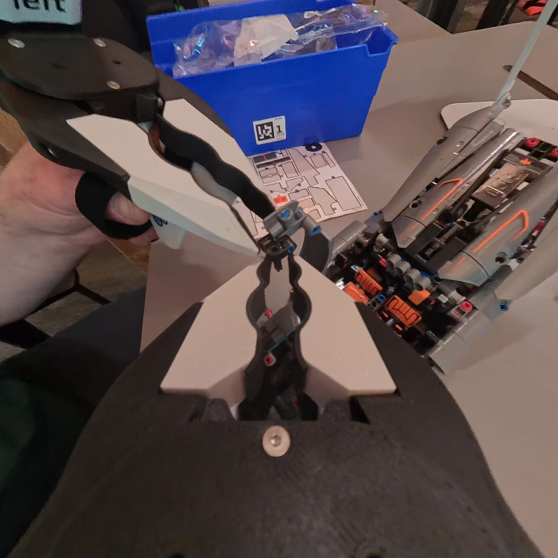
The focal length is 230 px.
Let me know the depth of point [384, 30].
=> 25.5 cm
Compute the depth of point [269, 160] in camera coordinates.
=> 32.1 cm
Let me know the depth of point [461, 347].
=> 14.8 cm
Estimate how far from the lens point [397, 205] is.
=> 18.5 cm
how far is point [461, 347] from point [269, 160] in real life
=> 29.8 cm
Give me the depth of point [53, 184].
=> 13.1 cm
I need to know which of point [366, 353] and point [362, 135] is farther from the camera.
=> point [362, 135]
